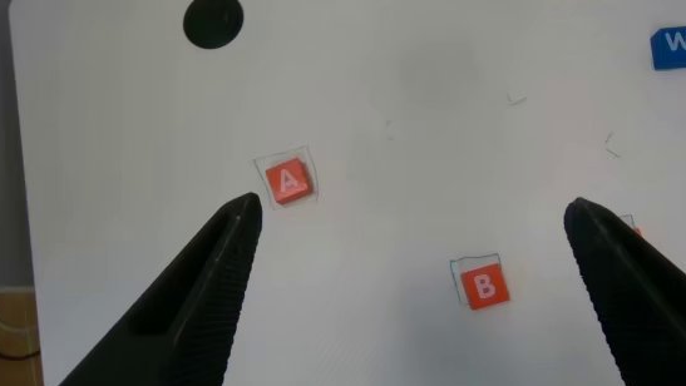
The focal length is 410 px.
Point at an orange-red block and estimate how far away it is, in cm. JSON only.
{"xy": [287, 176], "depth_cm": 33.4}
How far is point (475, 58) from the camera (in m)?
0.35
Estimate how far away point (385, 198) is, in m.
0.34
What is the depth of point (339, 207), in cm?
34.2
